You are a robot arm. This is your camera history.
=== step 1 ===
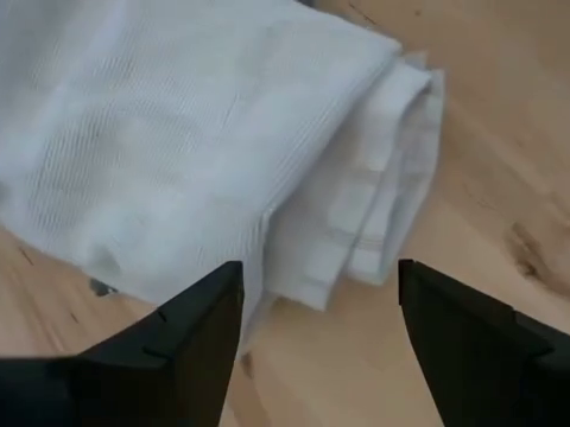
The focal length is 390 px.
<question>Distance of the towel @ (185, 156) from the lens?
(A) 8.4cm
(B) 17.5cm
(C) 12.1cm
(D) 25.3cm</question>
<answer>B</answer>
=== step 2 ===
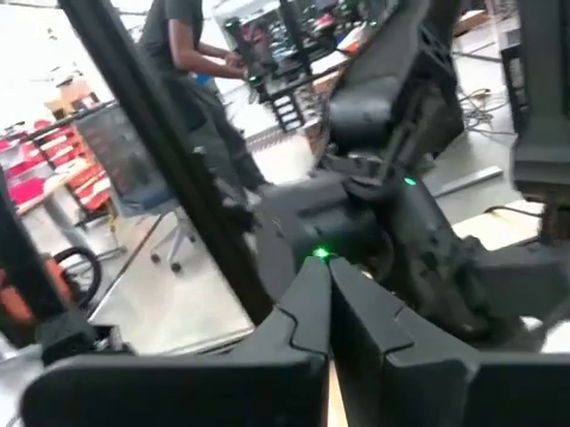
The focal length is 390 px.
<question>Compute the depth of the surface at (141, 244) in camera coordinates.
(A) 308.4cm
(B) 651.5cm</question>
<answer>A</answer>
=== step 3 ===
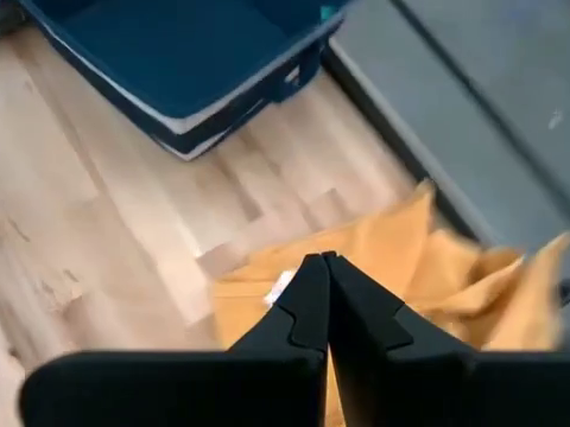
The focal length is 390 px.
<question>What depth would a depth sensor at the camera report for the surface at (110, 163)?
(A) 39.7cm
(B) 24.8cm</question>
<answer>A</answer>
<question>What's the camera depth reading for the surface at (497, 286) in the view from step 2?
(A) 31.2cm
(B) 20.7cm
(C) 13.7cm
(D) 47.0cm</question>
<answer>B</answer>
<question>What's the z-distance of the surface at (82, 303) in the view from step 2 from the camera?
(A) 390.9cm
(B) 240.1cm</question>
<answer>B</answer>
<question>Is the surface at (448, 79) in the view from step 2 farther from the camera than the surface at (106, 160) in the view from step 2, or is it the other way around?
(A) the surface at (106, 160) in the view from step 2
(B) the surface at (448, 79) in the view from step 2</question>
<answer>A</answer>
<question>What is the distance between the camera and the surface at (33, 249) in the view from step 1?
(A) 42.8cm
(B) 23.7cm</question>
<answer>B</answer>
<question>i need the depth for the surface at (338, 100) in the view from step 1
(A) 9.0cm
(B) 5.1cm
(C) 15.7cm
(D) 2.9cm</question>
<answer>C</answer>
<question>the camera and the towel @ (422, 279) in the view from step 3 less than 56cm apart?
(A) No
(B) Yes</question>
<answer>B</answer>
